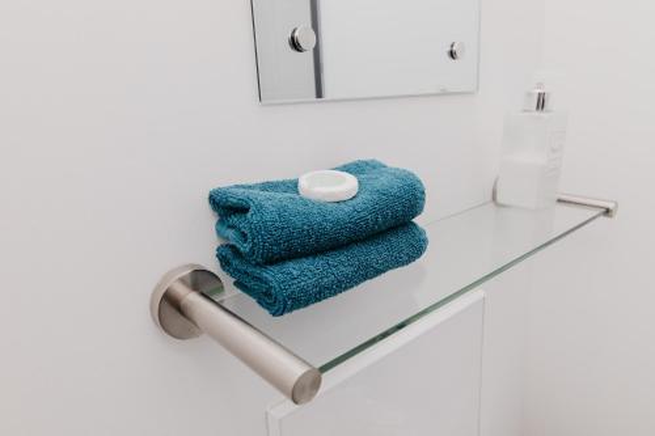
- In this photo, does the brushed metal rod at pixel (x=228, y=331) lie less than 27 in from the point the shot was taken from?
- yes
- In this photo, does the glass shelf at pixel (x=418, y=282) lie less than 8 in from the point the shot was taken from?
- no
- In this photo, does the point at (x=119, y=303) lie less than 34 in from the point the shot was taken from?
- yes
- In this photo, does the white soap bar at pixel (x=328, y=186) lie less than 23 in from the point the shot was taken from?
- yes
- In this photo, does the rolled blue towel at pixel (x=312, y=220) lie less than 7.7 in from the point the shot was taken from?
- no
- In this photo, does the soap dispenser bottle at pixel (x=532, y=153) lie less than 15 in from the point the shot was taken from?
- no
